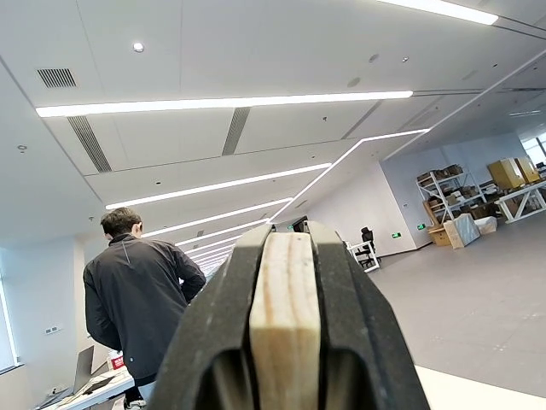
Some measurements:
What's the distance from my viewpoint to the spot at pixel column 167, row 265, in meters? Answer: It's about 1.30 metres away.
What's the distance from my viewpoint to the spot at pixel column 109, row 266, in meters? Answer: It's about 1.19 metres away.
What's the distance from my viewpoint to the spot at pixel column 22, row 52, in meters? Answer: It's about 1.45 metres away.
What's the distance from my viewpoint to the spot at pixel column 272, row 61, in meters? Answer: It's about 2.18 metres away.
